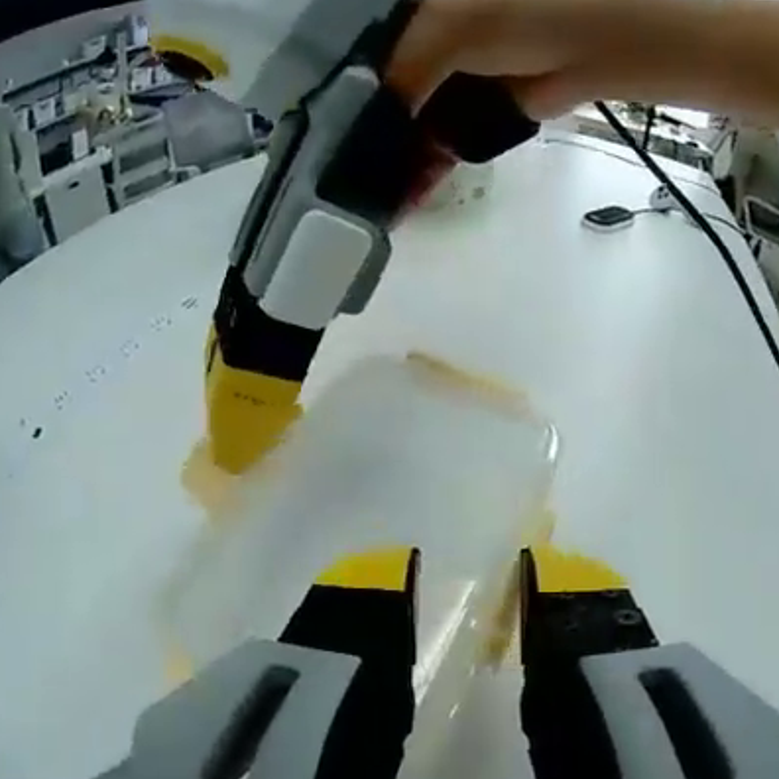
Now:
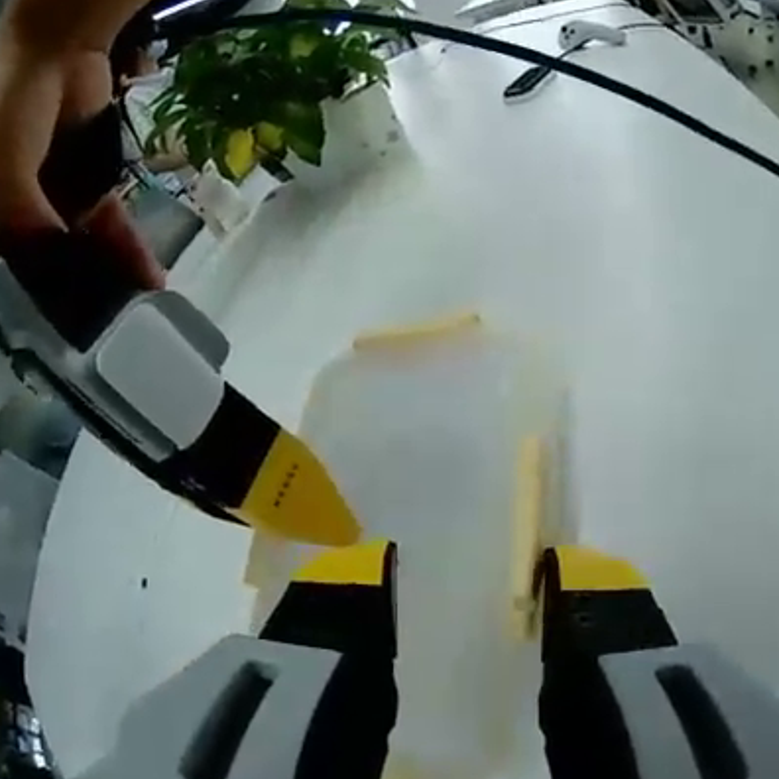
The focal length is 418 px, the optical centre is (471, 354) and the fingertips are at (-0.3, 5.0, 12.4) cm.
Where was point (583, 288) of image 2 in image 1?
[589, 409]
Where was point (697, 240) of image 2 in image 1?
[691, 417]
